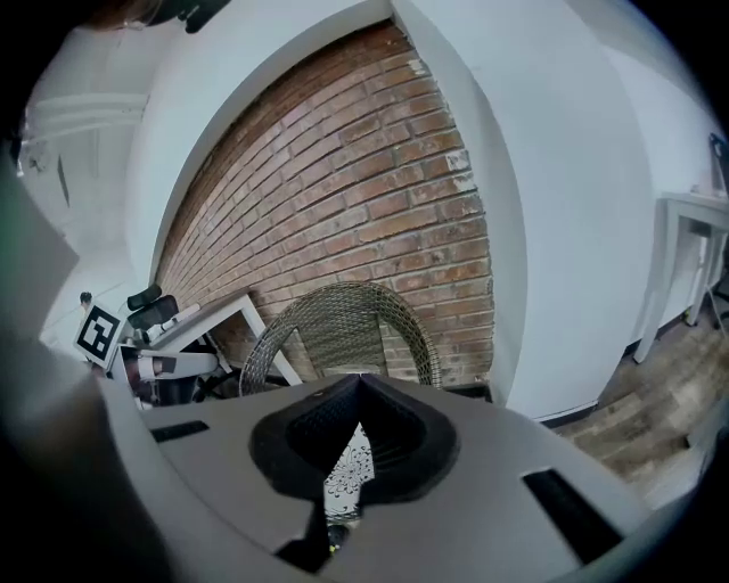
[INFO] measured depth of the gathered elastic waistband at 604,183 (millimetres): No gathered elastic waistband in this image
[INFO] distance from point 336,162 to point 441,346 (millimetres): 709
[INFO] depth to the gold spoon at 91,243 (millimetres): Not in view
